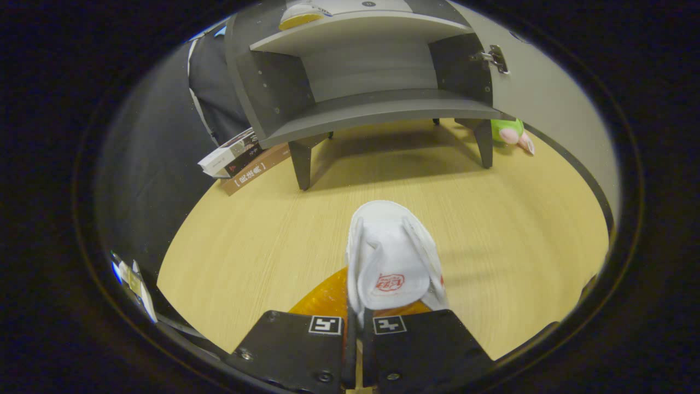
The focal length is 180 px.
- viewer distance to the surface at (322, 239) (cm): 22.5
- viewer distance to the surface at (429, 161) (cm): 31.9
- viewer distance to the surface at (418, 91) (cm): 30.0
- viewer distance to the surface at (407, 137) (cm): 42.2
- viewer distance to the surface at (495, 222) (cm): 18.1
